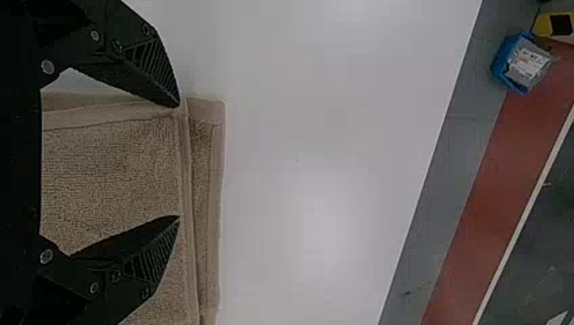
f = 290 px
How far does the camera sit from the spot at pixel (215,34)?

approximately 201 mm

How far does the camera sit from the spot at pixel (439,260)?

approximately 2050 mm

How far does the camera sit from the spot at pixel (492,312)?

approximately 2853 mm

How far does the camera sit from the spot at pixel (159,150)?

approximately 206 mm

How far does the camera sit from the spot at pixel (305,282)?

approximately 330 mm

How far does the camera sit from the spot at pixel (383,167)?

approximately 316 mm

